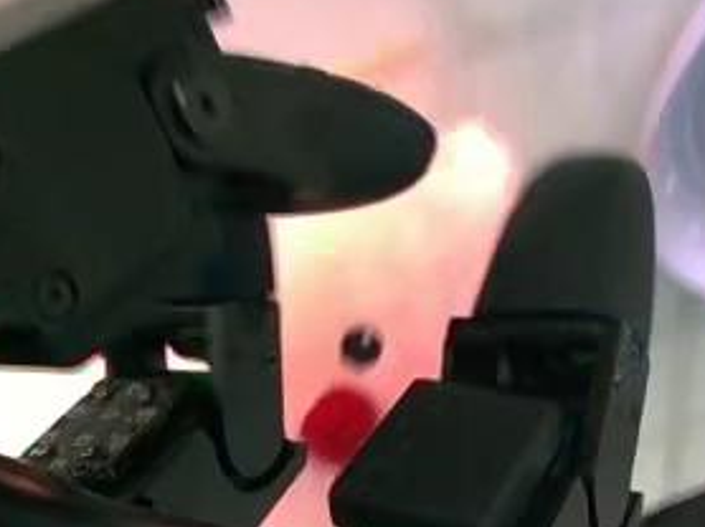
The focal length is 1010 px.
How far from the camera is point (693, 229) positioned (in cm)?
35.7

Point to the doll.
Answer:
(450, 198)

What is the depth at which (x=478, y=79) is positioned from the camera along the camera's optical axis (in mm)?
310

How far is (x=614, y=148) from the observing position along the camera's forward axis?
0.350m

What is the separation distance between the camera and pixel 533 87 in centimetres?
31.9

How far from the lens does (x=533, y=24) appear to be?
11.82 inches

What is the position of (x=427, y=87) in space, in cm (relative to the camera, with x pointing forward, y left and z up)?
(30.6, -2.3, 5.2)

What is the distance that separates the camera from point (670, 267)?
0.354m

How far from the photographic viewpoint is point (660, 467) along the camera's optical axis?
1.840 ft

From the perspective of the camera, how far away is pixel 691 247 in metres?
0.358
